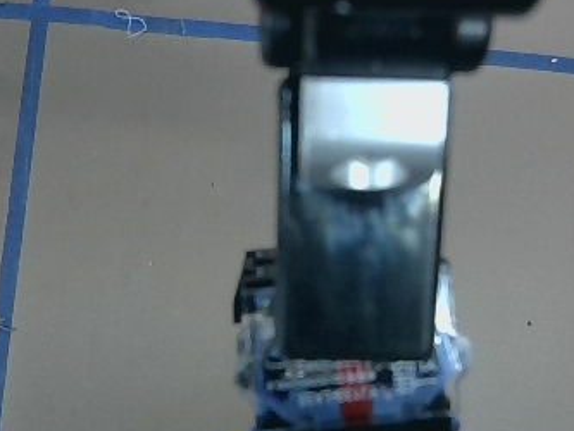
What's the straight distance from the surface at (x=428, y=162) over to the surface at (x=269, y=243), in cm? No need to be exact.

approximately 36 centimeters

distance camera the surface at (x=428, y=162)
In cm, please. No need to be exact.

approximately 10 centimeters

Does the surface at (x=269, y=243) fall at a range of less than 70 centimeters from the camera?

yes

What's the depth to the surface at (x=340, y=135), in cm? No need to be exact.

approximately 10 centimeters

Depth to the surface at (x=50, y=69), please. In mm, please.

approximately 467 millimeters

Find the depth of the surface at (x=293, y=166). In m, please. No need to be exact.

approximately 0.10 meters

